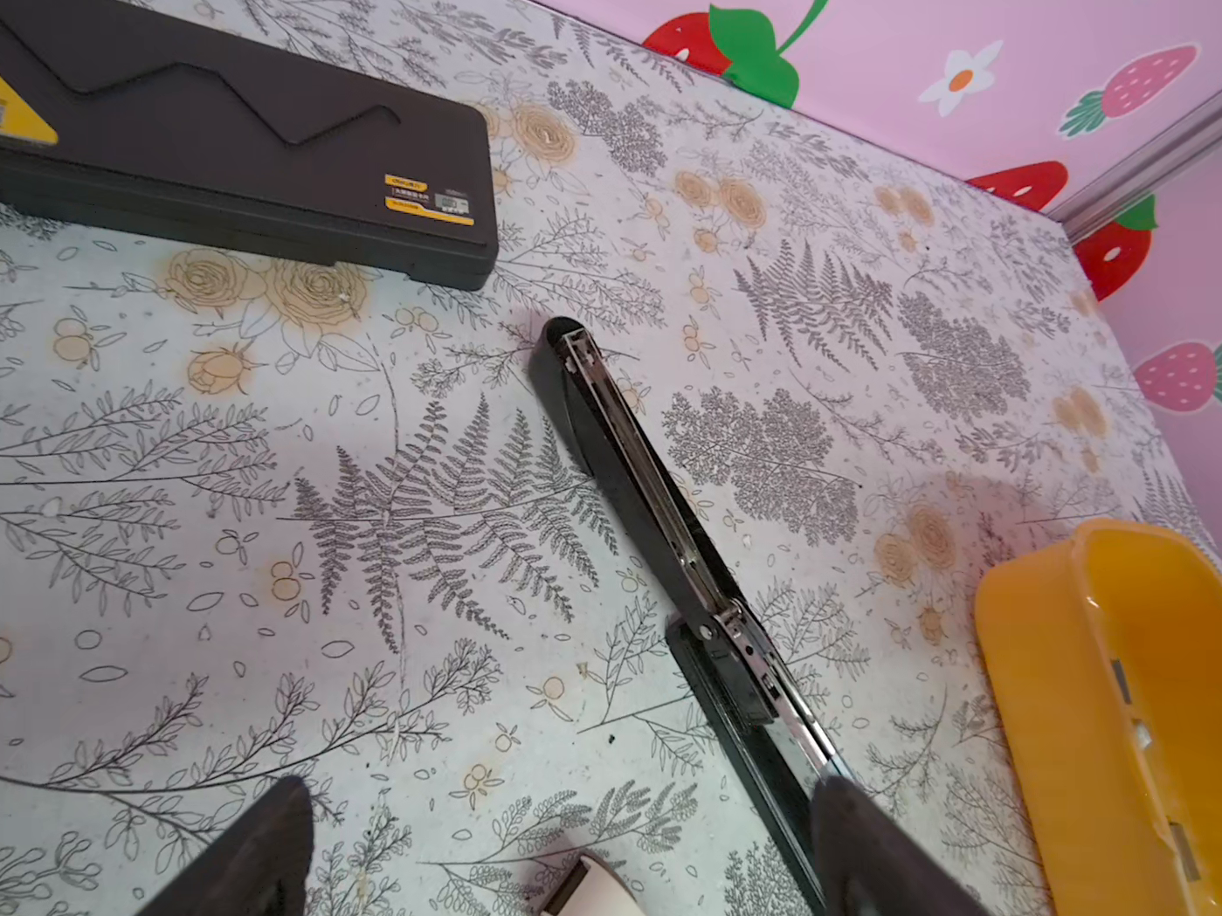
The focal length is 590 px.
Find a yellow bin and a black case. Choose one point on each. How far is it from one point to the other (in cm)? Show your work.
Yellow bin: at (1170, 711), depth ≈ 36.5 cm
Black case: at (227, 143), depth ≈ 23.3 cm
Gap in the image plane ≈ 57.6 cm
Depth gap = 36.5 - 23.3 = 13.2 cm
Straight-line distance = √(gap in the image plane² + depth gap²) = √(57.6² + 13.2²) = 59.1 cm
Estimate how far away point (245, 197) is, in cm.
22.8
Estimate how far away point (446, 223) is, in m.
0.26
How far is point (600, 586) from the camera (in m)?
0.26
